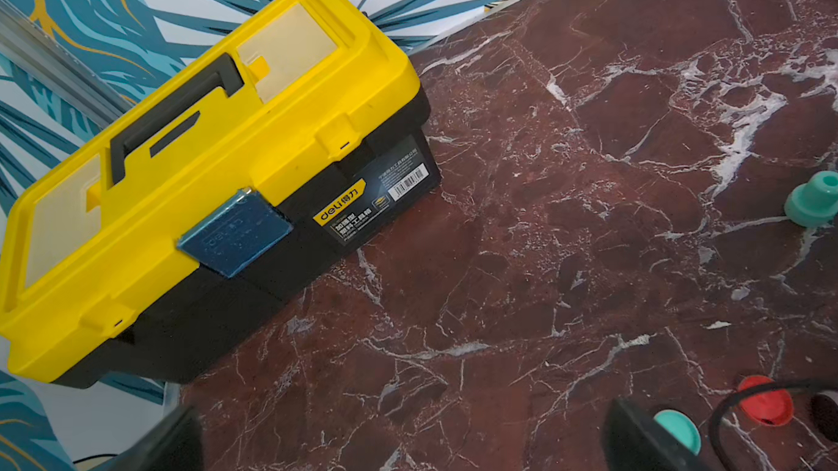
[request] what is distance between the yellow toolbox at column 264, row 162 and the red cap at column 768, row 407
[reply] Estimated: 14 inches.
